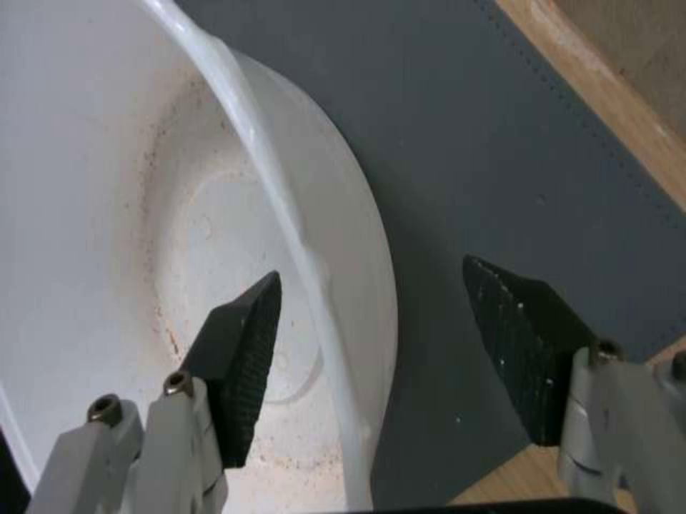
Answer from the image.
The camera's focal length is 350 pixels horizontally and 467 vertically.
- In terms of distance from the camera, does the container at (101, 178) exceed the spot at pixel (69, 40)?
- Yes
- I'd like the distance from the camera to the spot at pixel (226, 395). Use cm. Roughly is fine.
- 9 centimetres
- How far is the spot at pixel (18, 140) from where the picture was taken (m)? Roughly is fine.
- 0.17 metres
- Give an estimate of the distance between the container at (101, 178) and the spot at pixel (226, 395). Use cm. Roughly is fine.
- 17 centimetres
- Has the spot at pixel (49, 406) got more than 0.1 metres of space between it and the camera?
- Yes
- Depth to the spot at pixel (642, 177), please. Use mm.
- 141 millimetres
